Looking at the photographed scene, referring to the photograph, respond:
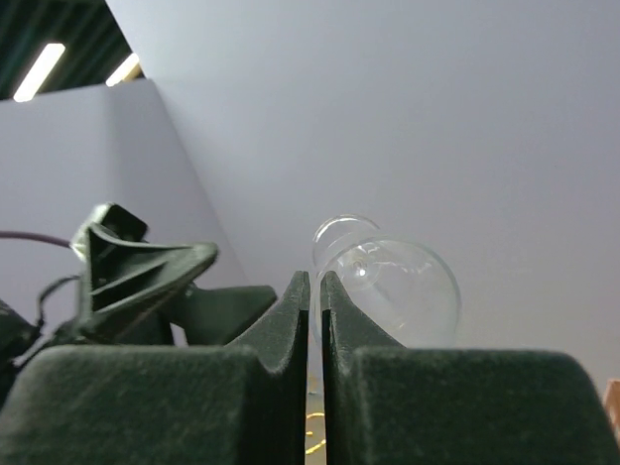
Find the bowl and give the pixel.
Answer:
[392, 283]

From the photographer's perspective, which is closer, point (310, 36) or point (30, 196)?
point (310, 36)

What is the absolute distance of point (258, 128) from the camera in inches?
32.68

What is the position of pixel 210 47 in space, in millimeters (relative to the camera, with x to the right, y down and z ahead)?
(-207, -388, 820)

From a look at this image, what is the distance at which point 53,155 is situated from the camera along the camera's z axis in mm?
795

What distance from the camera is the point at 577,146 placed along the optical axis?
51.5cm

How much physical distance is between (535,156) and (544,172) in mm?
26

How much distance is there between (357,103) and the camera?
678mm

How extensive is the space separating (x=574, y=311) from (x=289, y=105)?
24.15 inches

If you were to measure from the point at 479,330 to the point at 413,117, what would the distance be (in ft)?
1.328

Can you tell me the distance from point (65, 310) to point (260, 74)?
595mm

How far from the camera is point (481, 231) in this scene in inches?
25.04

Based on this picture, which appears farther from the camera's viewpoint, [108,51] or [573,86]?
[108,51]

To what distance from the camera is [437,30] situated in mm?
559

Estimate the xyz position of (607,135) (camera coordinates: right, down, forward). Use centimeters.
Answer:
(38.5, -12.6, 49.1)

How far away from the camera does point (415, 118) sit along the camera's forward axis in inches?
24.76

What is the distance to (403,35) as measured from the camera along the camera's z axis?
59.0 cm

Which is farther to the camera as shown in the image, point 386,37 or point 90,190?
point 90,190
